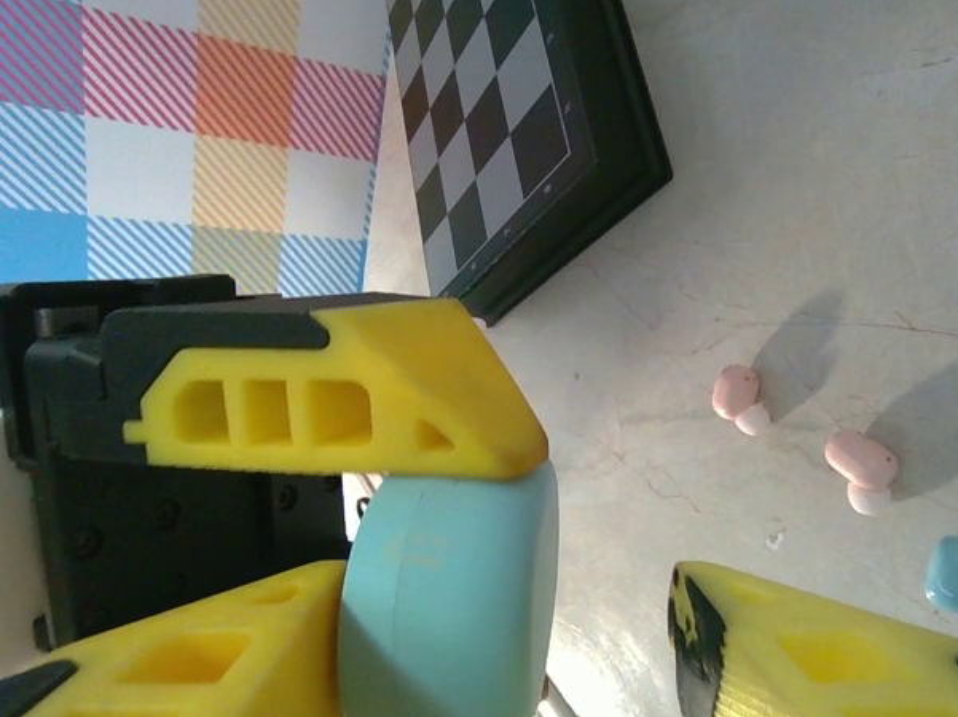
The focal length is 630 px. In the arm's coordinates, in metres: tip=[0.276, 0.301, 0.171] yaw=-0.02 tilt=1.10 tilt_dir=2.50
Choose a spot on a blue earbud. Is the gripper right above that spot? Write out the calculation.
Blue earbud: at (957, 574)
Spot straight below the gripper: (512, 593)
Error right in the picture ≈ -0.005 m (measured in the arm's xy plane; from this camera angle, the point appears right of the landing spot)
Error up in the picture ≈ -0.019 m (measured in the arm's xy plane; from this camera angle, the point appears above the landing spot)
Picture right, in the arm's axes = (cos(yaw), sin(yaw)) = (cos(-0.02), sin(-0.02)) = (1.000, -0.020)
Picture up, in the arm's axes = (-sin(yaw), cos(yaw)) = (0.020, 1.000)
Move = error right · picture right + error up · picture up = -0.005 · (1.000, -0.020) + (-0.019) · (0.020, 1.000) = (-0.005, -0.019) m
New position = tip + move = (0.276, 0.301) + (-0.005, -0.019) = (0.271, 0.282) m
Length of the move = √((-0.005)² + (-0.019)²) = 0.01965 m
Lined up (within 0.02 m)? 0.01965 < 0.02, so yes
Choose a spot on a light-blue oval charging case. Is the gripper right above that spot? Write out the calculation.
Light-blue oval charging case: at (455, 611)
Spot straight below the gripper: (512, 593)
Error right in the picture ≈ 0.008 m (measured in the arm's xy plane; from this camera angle, the point appears left of the landing spot)
Error up in the picture ≈ 0.002 m
Picture right, in the arm's axes = (cos(yaw), sin(yaw)) = (cos(-0.02), sin(-0.02)) = (1.000, -0.020)
Picture up, in the arm's axes = (-sin(yaw), cos(yaw)) = (0.020, 1.000)
Move = error right · picture right + error up · picture up = 0.008 · (1.000, -0.020) + 0.002 · (0.020, 1.000) = (0.008, 0.002) m
New position = tip + move = (0.276, 0.301) + (0.008, 0.002) = (0.284, 0.303) m
Length of the move = √(0.008² + 0.002²) = 0.008 m
Lined up (within 0.02 m)? 0.008 < 0.02, so yes
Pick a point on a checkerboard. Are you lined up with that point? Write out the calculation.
Checkerboard: at (510, 117)
Spot straight below the gripper: (512, 593)
Error right in the picture ≈ -0.180 m
Error up in the picture ≈ 0.179 m
Picture right, in the arm's axes = (cos(yaw), sin(yaw)) = (cos(-0.02), sin(-0.02)) = (1.000, -0.020)
Picture up, in the arm's axes = (-sin(yaw), cos(yaw)) = (0.020, 1.000)
Move = error right · picture right + error up · picture up = -0.180 · (1.000, -0.020) + 0.179 · (0.020, 1.000) = (-0.176, 0.183) m
New position = tip + move = (0.276, 0.301) + (-0.176, 0.183) = (0.100, 0.484) m
Length of the move = √((-0.176)² + 0.183²) = 0.254 m
Lined up (within 0.02 m)? 0.254 ≥ 0.02, so no
